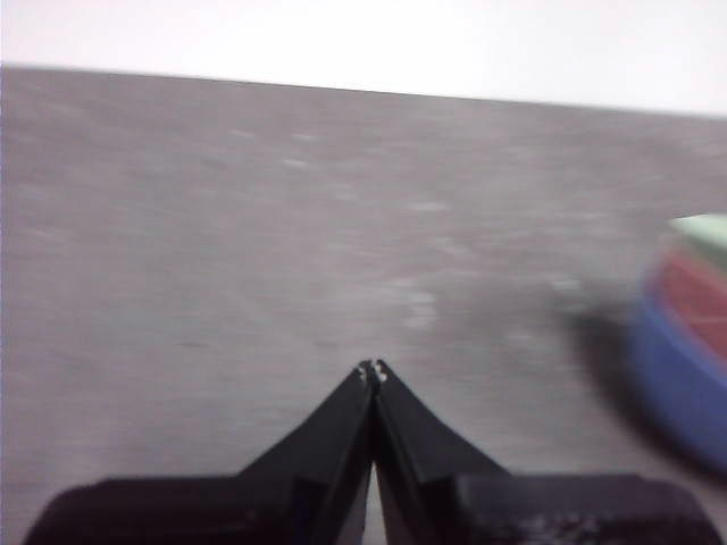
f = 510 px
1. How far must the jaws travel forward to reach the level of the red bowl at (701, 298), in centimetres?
11.5 cm
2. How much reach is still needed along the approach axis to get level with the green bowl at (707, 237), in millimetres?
150 mm
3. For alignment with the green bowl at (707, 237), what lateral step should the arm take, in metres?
0.178 m to the right
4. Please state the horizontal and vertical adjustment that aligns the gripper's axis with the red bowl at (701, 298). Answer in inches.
6.2 in to the right, 1.1 in down
